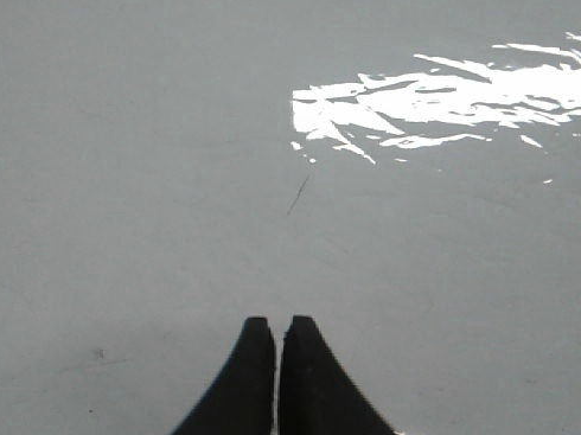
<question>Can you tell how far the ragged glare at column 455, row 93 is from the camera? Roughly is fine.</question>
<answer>9 inches</answer>
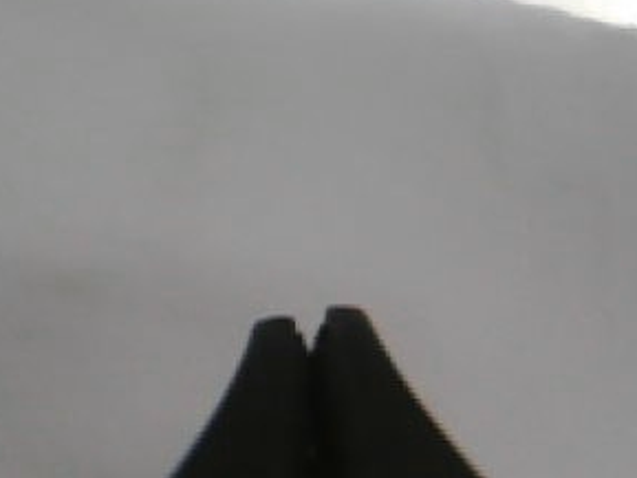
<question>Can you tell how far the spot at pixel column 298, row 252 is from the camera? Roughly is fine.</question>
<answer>8 inches</answer>
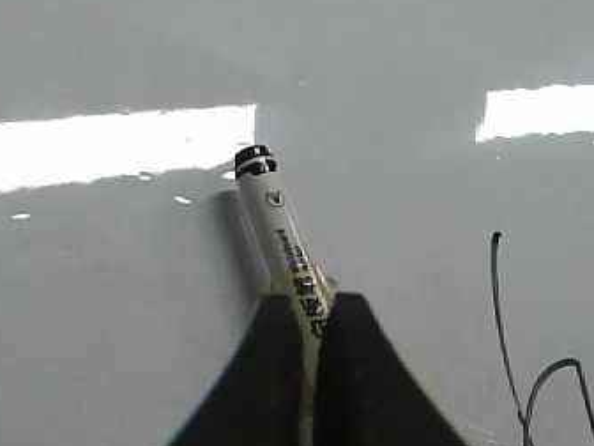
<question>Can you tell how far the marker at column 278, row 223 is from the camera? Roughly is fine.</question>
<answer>13 inches</answer>
